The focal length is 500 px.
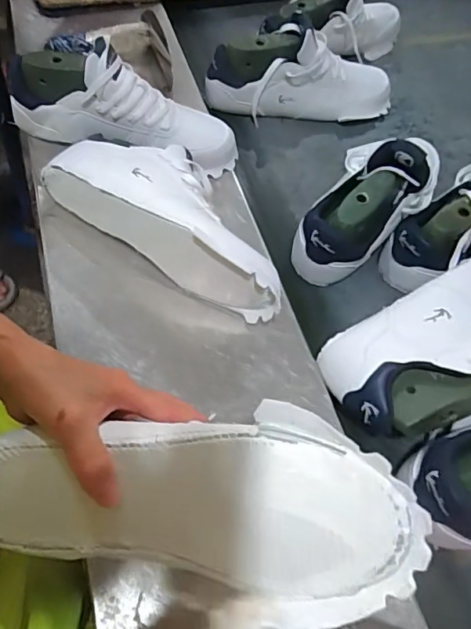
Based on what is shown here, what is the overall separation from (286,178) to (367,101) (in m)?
0.176

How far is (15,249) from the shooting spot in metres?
1.264

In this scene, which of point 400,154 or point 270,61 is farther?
point 270,61

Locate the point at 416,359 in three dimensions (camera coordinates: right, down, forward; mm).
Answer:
(155, 34, 481)

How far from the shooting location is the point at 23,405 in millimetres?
333

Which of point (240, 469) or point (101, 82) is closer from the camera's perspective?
point (240, 469)

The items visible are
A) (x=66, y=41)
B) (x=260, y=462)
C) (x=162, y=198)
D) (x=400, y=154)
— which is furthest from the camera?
(x=66, y=41)

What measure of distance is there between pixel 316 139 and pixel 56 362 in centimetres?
51.8

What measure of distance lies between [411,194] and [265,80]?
24.6cm

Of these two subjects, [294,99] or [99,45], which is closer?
[99,45]

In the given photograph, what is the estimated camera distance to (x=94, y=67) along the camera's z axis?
18.64 inches

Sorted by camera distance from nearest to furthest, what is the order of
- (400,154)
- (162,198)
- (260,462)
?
(260,462)
(162,198)
(400,154)

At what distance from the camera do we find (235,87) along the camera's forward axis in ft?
2.140

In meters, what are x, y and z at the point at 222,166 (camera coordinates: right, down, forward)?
(-0.016, -0.181, 0.589)

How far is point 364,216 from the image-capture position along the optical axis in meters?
0.549

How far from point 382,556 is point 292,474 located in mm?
69

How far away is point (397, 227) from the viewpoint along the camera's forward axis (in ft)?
1.903

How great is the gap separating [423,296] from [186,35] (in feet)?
1.915

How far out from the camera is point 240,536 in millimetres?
326

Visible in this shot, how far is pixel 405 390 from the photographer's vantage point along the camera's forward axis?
19.03 inches

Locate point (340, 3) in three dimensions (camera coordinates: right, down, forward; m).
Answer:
(0.154, -0.451, 0.682)

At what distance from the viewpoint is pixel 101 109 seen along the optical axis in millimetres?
509

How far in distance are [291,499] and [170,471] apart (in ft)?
0.239
